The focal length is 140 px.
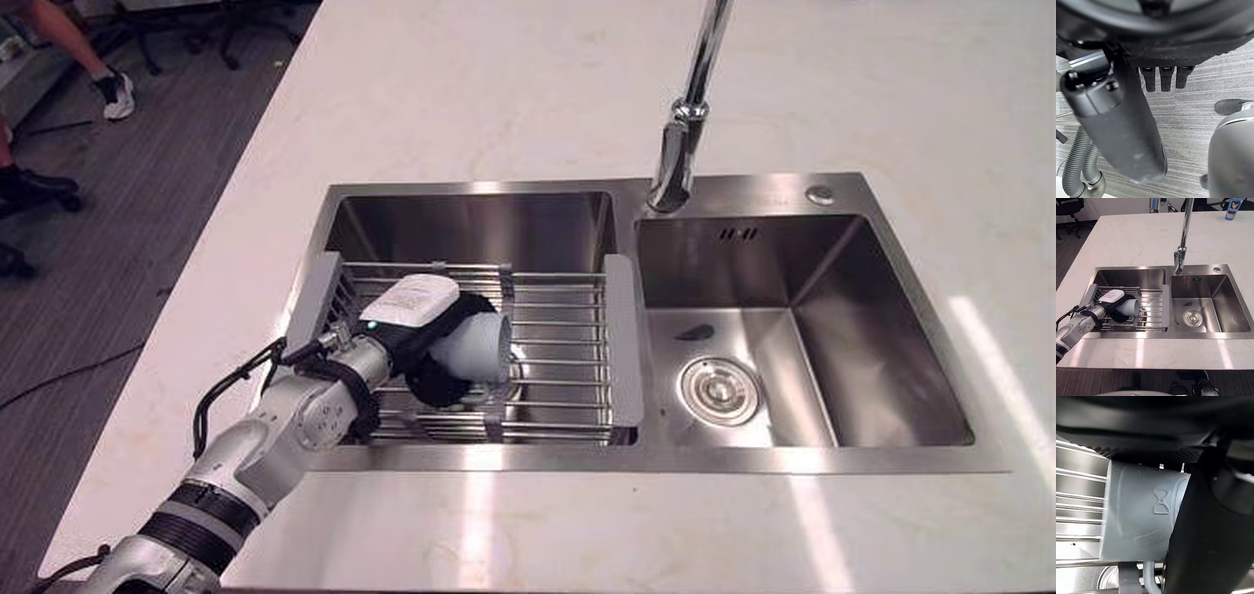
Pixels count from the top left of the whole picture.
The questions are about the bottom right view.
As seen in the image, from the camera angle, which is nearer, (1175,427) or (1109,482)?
(1175,427)

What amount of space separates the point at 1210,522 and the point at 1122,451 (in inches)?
1.86

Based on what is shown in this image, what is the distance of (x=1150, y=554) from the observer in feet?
0.247

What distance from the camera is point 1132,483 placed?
0.075m

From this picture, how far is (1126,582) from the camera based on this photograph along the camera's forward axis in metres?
0.079

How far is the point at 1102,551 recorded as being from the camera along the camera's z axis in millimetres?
75

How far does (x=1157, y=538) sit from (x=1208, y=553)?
1.17 inches

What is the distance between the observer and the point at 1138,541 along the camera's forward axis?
74mm

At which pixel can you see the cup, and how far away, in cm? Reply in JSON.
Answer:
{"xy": [1140, 521], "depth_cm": 7.4}

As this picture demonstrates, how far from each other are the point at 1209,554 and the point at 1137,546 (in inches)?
1.49

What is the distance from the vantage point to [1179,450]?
0.057 m

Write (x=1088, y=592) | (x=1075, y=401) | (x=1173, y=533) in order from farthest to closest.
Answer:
1. (x=1088, y=592)
2. (x=1173, y=533)
3. (x=1075, y=401)

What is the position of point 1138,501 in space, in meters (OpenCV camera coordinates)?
(-0.009, 0.004, 0.074)

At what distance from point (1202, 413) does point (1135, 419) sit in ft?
0.064

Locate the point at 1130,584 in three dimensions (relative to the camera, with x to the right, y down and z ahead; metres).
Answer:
(-0.014, 0.052, 0.079)

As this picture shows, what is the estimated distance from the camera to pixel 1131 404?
4.2 cm

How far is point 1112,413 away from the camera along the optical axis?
0.145 feet

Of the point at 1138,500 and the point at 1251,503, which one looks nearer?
the point at 1251,503
